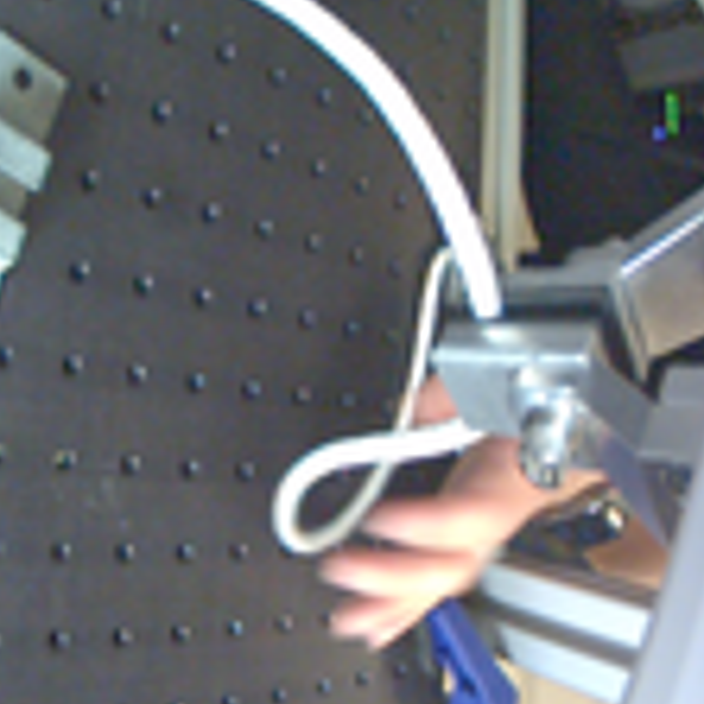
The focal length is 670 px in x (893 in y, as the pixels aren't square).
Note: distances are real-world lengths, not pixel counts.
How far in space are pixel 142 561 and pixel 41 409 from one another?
0.190 feet

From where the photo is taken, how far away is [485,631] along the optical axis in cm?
34.4

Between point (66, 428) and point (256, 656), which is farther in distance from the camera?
point (256, 656)

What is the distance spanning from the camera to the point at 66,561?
216 millimetres

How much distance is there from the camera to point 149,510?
23.6cm

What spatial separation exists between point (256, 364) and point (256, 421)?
0.057 feet

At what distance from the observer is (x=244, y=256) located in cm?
26.0

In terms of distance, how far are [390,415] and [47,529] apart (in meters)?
0.162

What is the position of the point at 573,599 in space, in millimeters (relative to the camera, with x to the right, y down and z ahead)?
(111, 92, 311)

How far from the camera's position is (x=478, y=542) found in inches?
12.00

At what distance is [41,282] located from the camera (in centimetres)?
20.8

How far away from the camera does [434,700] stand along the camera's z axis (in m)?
0.342

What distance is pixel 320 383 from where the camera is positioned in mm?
286

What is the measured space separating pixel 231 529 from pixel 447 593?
11.6cm

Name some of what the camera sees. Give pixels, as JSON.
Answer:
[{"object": "cable", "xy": [396, 104]}]

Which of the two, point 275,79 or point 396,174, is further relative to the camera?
point 396,174

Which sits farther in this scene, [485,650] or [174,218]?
[485,650]

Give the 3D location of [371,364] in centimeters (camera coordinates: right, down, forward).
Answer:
(0.9, 0.4, 30.5)
